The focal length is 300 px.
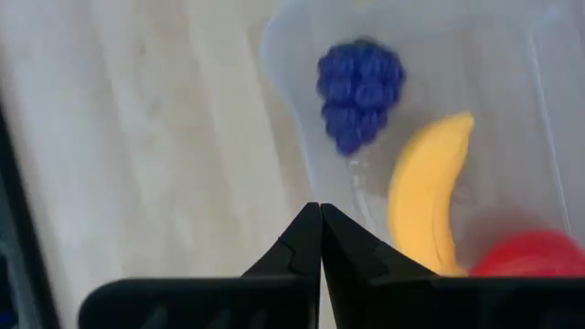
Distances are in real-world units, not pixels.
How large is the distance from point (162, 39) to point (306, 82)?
0.132 meters

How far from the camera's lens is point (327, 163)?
208 mm

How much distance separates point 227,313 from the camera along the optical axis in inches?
1.42

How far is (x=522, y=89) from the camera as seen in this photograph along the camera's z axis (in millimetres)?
167

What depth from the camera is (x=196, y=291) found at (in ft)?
0.114

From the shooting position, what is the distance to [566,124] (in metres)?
0.162

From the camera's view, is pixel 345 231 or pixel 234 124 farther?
pixel 234 124

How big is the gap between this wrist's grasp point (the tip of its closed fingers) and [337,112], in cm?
6.8

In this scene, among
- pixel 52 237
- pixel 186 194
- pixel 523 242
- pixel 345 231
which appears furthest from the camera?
pixel 52 237

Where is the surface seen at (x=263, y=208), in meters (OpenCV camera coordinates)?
(-0.024, 0.032, 0.228)

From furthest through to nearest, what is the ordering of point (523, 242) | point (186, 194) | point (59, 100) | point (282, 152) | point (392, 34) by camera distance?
point (59, 100), point (186, 194), point (282, 152), point (392, 34), point (523, 242)

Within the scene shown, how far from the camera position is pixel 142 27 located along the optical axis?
0.249 m

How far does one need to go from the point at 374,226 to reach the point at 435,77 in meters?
0.103

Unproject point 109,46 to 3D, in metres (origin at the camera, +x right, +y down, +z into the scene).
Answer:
(-0.166, -0.108, 0.262)

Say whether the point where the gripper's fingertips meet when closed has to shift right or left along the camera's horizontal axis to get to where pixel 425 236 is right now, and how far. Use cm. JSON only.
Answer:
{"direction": "right", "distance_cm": 6.1}

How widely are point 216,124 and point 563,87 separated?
223 millimetres

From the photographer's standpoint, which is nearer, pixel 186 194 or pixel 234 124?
pixel 234 124

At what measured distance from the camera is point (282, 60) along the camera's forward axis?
0.693 feet

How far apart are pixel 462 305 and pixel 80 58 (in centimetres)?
34.6

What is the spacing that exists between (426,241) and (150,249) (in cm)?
23.4

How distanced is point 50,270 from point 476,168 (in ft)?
1.370

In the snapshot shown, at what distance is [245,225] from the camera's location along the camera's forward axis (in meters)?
0.235

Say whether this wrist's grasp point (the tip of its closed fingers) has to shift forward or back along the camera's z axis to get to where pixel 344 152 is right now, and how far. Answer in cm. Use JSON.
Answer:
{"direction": "forward", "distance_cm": 5.6}

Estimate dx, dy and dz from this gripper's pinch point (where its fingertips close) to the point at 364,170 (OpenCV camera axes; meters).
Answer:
(0.037, -0.017, 0.090)

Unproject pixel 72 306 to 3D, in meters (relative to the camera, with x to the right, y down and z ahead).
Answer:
(-0.238, 0.149, 0.313)

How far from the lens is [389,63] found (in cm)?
14.5
